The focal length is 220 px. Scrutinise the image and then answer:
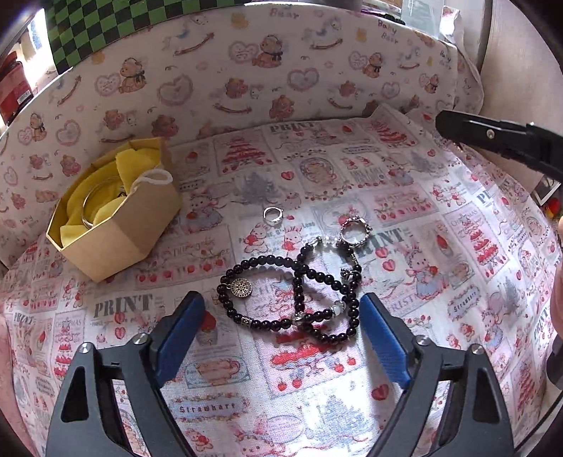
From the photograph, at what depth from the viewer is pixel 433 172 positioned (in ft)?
0.612

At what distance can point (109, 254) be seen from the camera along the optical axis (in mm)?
106

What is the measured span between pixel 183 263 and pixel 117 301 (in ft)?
0.185

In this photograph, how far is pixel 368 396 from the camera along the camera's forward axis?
3.31 inches

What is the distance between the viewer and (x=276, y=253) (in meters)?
0.136

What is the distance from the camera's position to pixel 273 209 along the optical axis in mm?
156

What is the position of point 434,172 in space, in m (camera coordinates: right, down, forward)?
(0.164, -0.062, 0.186)

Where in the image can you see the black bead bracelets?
(292, 292)

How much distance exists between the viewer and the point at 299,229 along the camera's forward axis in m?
0.147

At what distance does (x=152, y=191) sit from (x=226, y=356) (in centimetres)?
10.7

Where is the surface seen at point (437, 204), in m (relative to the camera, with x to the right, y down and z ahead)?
(0.143, -0.023, 0.162)

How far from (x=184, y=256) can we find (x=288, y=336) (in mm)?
83

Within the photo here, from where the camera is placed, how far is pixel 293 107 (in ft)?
0.740

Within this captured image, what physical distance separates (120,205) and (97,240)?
0.027 m

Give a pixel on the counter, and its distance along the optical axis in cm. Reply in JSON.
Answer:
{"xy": [441, 246], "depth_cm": 13.5}

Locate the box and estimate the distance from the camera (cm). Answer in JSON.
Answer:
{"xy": [111, 225], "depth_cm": 9.5}

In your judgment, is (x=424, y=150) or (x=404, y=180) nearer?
(x=404, y=180)

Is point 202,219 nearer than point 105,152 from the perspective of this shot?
Yes

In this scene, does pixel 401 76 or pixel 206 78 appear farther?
pixel 401 76

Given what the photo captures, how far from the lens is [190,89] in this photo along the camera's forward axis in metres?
0.169
